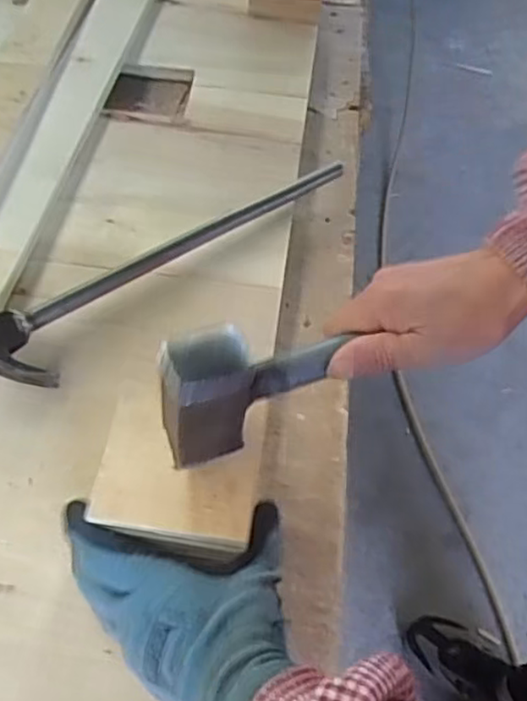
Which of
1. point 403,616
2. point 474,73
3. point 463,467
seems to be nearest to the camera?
point 403,616

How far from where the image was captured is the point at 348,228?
0.65 m

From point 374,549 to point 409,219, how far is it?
85.7cm

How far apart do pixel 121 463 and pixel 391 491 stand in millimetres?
865

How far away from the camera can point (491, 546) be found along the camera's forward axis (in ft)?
3.73

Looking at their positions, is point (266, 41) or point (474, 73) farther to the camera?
point (474, 73)

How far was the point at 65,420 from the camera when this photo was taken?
19.14 inches

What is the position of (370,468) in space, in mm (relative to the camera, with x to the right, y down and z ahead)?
(187, 207, 1184)

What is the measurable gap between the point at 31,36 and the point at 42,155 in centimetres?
18.4

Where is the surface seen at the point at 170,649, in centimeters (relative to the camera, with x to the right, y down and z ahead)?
(-4.7, 15.0, 34.0)

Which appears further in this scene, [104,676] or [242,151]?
[242,151]

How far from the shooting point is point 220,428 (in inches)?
14.53

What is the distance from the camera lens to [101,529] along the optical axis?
1.205 ft

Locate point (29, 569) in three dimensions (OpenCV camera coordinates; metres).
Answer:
(-0.146, 0.137, 0.421)

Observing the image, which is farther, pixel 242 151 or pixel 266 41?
pixel 266 41

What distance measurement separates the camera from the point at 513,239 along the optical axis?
34.5 cm

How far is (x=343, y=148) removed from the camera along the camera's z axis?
0.72 metres

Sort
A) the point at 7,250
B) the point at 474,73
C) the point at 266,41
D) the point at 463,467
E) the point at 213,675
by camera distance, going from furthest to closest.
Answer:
1. the point at 474,73
2. the point at 463,467
3. the point at 266,41
4. the point at 7,250
5. the point at 213,675

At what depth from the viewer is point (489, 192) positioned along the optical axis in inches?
67.00

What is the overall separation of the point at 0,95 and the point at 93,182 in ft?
0.42

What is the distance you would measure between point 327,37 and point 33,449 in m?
0.63

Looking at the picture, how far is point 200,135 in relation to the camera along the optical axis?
686 mm

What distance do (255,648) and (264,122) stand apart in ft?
1.76
